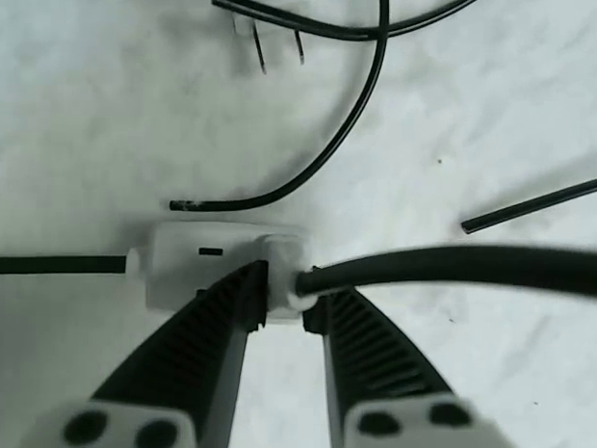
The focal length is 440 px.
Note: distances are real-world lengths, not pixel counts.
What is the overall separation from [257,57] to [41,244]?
0.092m

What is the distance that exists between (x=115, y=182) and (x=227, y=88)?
0.156ft

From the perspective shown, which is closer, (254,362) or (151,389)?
(151,389)

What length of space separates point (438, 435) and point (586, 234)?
125 millimetres

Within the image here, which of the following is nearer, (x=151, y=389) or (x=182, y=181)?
(x=151, y=389)

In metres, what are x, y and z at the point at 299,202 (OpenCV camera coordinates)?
(0.000, -0.007, 0.149)

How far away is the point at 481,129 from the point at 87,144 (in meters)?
0.131

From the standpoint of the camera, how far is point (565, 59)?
152 millimetres

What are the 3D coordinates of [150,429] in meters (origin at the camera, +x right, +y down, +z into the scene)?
(-0.024, 0.034, 0.072)

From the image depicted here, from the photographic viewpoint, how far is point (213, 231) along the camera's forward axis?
0.139 m

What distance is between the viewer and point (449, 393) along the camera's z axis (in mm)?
85

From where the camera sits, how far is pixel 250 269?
0.129m

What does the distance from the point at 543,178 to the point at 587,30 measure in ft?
0.174

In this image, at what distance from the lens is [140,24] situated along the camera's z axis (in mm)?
135

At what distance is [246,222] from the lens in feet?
0.484

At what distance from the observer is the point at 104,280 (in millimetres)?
144

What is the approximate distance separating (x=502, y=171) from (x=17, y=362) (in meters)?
0.177

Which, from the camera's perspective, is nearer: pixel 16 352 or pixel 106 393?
pixel 106 393

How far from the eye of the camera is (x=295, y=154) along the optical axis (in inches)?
5.74

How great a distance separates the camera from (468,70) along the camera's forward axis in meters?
0.149

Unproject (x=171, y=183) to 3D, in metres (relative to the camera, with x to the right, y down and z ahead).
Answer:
(-0.042, -0.013, 0.143)
